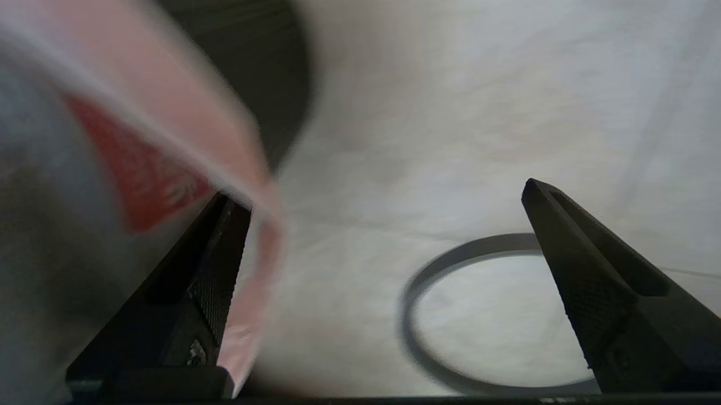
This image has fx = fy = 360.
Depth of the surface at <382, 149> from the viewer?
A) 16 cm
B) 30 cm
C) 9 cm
B
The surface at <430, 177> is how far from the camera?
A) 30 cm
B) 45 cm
A
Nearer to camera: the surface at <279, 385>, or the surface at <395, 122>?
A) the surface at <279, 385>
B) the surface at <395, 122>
B
